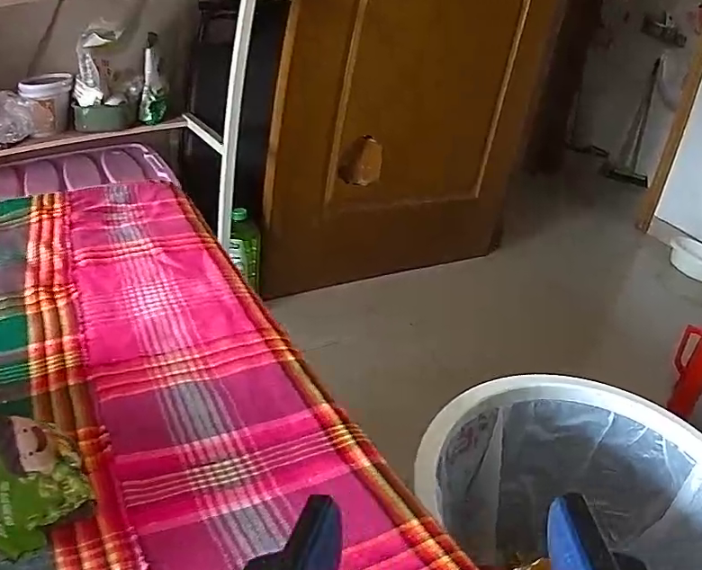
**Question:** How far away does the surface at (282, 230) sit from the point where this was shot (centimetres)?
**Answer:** 123.9 centimetres

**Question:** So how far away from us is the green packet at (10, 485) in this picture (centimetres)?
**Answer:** 16.5 centimetres

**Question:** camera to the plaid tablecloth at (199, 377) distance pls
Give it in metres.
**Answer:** 0.264 metres

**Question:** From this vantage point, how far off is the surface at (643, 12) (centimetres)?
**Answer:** 285.7 centimetres

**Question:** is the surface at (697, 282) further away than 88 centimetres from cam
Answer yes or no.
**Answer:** Yes

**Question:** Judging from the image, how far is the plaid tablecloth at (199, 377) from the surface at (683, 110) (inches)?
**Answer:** 99.2 inches

